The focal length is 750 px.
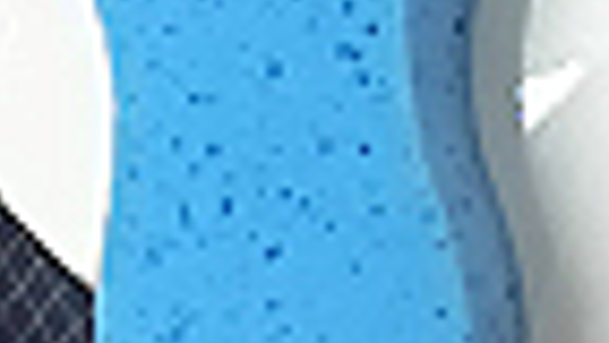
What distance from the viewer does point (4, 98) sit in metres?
0.347

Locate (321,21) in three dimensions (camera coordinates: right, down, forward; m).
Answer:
(0.004, -0.039, 0.199)

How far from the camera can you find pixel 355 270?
0.626ft

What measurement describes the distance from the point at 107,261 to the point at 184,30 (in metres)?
0.075

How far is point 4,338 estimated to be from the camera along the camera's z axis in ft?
3.364

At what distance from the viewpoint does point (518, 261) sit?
228 millimetres

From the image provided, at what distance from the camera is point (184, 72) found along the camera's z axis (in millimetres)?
216

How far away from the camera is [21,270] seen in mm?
1017

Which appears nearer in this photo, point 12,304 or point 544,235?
point 544,235

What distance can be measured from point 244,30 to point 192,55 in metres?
0.018

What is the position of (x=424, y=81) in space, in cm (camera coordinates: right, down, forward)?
(3.0, -2.3, 19.7)

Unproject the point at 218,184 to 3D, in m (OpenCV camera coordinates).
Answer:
(-0.024, 0.004, 0.210)

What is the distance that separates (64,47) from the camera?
328 millimetres

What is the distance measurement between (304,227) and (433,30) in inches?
2.50

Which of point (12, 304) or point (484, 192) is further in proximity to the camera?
point (12, 304)

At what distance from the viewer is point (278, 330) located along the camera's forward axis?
7.88 inches

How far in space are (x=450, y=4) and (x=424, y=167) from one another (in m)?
0.058

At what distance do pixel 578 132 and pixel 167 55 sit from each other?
0.396 feet

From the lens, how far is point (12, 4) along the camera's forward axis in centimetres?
34.6
